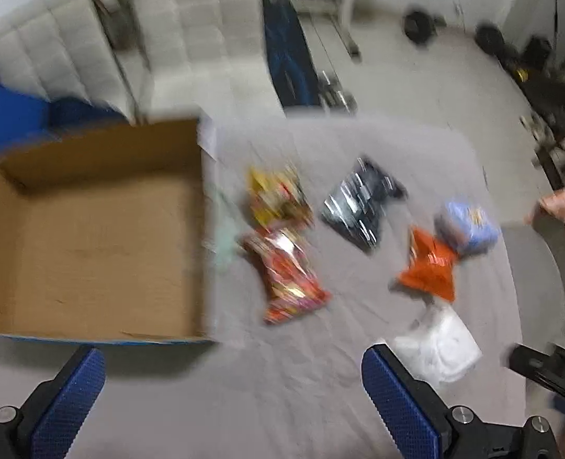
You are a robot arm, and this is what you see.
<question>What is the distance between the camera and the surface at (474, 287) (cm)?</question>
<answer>40.7 centimetres</answer>
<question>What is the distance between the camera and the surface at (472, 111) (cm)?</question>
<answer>164.7 centimetres</answer>
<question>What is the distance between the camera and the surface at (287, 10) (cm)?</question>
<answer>153.8 centimetres</answer>
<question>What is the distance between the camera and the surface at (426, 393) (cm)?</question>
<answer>8.4 centimetres</answer>
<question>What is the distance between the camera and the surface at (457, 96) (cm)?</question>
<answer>168.5 centimetres</answer>
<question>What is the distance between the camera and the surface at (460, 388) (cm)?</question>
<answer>34.9 centimetres</answer>
